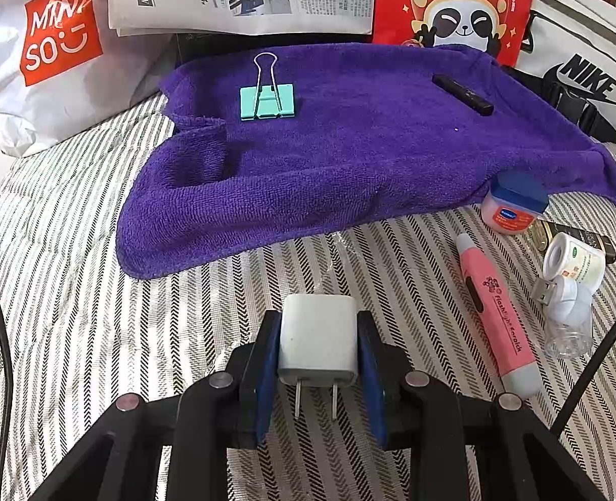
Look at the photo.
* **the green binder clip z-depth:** 21.5 cm.
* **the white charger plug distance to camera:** 9.6 cm.
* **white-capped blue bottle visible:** Nope.
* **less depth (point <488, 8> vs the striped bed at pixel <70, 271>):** The striped bed at pixel <70, 271>.
